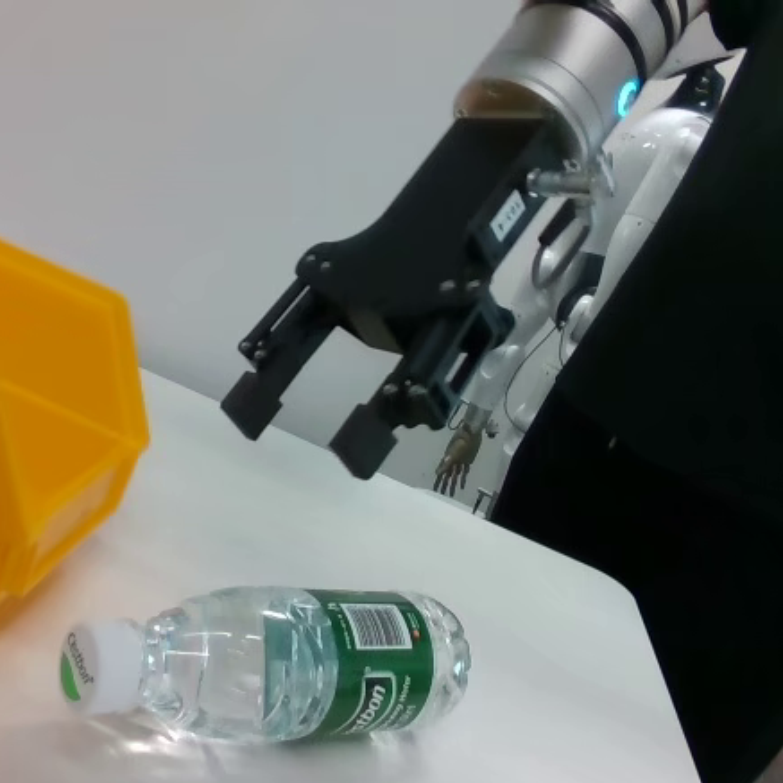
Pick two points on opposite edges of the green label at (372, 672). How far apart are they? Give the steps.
Real size ≈ 5.4 cm
Edge pixels: (371, 593), (373, 729)
Size in pixels = √((373 - 371)² + (729 - 593)²) = 136 px
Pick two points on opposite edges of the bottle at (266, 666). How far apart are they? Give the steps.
Real size ≈ 5.7 cm
Edge pixels: (266, 588), (266, 740)
Size in pixels = 740 - 588 = 152 px
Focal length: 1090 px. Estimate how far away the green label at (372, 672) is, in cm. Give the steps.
Distance = focal length · real size / size in pixels = 1090 · 5.4 / 136 = 43.3 cm
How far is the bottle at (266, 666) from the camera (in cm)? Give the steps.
Distance = focal length · real size / size in pixels = 1090 · 5.7 / 152 = 40.9 cm
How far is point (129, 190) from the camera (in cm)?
79.4
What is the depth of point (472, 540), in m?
0.751
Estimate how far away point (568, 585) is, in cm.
75.1
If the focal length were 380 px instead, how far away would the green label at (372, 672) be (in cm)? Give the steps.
Distance = focal length · real size / size in pixels = 380 · 5.4 / 136 = 15.1 cm
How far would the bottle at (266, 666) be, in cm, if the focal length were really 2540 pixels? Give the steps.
Distance = focal length · real size / size in pixels = 2540 · 5.7 / 152 = 95.2 cm
